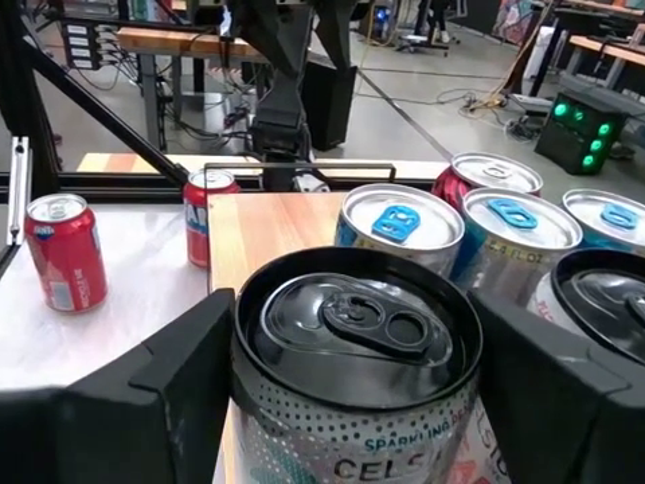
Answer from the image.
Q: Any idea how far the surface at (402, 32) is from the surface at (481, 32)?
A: 4.8ft.
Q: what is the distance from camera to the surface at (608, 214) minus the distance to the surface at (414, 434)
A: 0.4ft.
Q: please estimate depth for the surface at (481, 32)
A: 21.4ft.
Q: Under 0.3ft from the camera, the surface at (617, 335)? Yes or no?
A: No.
